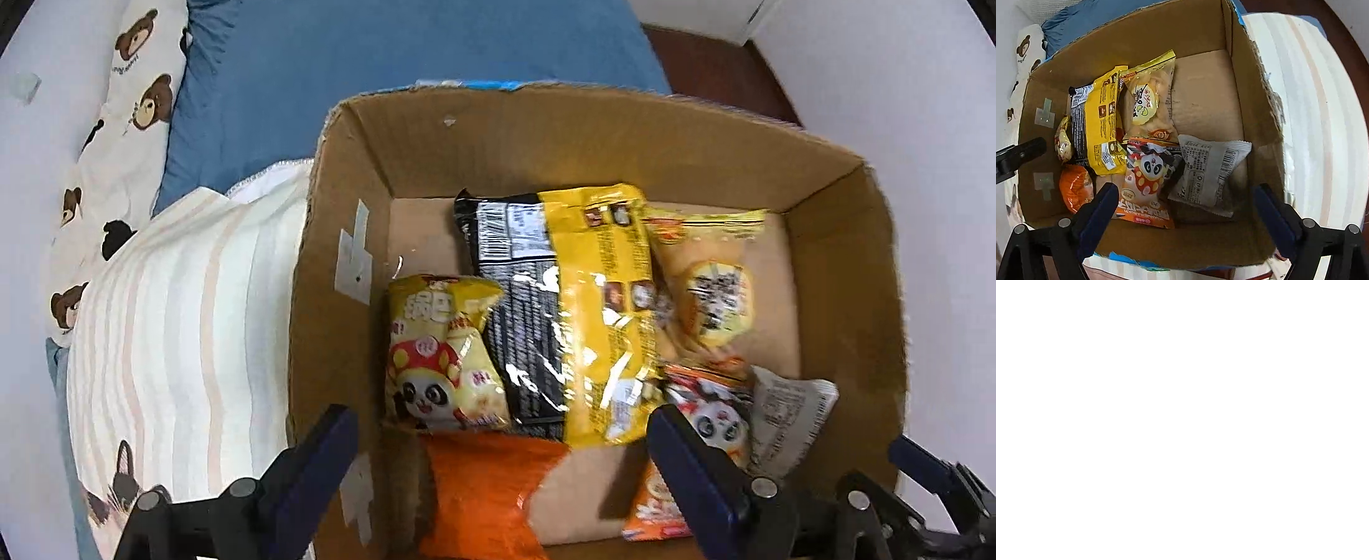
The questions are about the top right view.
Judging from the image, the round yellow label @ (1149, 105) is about 1.9 in long.
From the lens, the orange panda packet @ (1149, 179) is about 8.2 in away.
